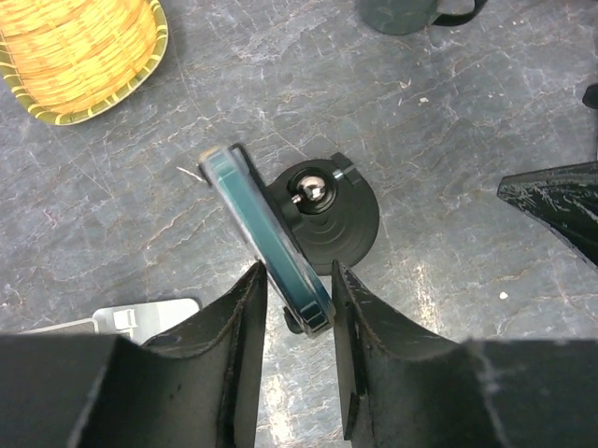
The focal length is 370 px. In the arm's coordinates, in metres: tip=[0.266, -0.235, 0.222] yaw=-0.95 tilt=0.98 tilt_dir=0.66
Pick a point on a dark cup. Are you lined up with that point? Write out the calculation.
Dark cup: at (397, 18)
Spot straight below the gripper: (300, 271)
Offset right in the picture ≈ 0.079 m
Offset up in the picture ≈ 0.226 m
Picture right, in the arm's axes = (cos(yaw), sin(yaw)) = (cos(-0.95), sin(-0.95)) = (0.582, -0.813)
Picture up, in the arm's axes = (-sin(yaw), cos(yaw)) = (0.813, 0.582)
Move = offset right × picture right + offset up × picture up = 0.079 × (0.582, -0.813) + 0.226 × (0.813, 0.582) = (0.230, 0.067) m
Goal = tip + move = (0.266, -0.235) + (0.230, 0.067) = (0.496, -0.168) m
Length of the move = √(0.230² + 0.067²) = 0.240 m
Lined up (within 0.02 m)? 0.240 ≥ 0.02, so no
